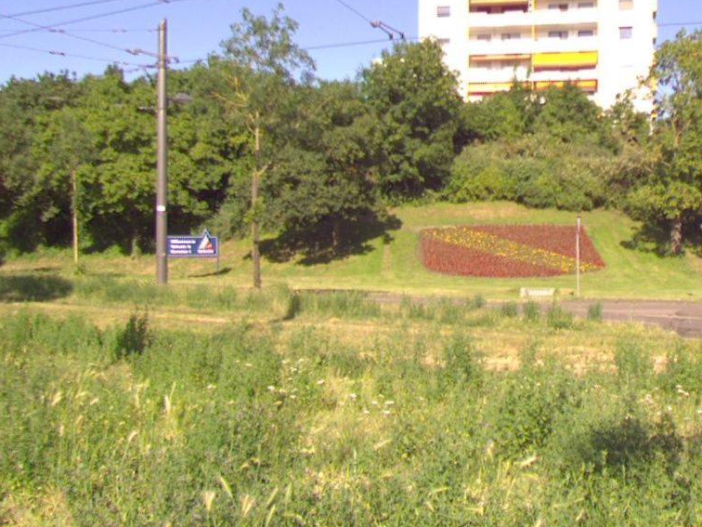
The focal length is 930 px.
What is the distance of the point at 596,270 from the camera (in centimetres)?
4317

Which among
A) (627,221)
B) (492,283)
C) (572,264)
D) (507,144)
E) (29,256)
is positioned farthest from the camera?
(29,256)

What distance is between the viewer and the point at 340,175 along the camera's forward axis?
45112mm

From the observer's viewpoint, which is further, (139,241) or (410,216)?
(139,241)

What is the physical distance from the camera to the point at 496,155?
183 ft

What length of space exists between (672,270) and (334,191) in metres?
16.9

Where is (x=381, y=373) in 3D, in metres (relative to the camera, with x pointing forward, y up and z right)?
(8.90, -1.01, 0.31)

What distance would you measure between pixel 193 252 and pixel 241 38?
22.2 meters

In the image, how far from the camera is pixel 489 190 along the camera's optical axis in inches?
2109

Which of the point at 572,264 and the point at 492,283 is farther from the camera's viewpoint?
the point at 572,264

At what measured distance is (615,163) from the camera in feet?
172

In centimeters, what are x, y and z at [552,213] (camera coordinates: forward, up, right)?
(5226, 280, 1161)

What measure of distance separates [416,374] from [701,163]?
36311mm

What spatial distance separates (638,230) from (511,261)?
968 centimetres

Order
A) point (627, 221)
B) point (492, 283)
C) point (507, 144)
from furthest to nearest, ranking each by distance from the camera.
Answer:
point (507, 144)
point (627, 221)
point (492, 283)

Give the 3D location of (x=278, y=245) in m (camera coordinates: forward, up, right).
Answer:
(52.48, 0.98, -3.91)

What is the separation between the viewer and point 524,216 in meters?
51.9

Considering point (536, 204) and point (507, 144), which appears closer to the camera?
point (536, 204)

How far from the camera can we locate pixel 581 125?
61003 mm

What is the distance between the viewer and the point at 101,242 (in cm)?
6381

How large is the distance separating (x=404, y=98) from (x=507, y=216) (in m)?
8.71

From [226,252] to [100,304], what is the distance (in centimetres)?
3070

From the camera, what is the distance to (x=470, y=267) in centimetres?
4408
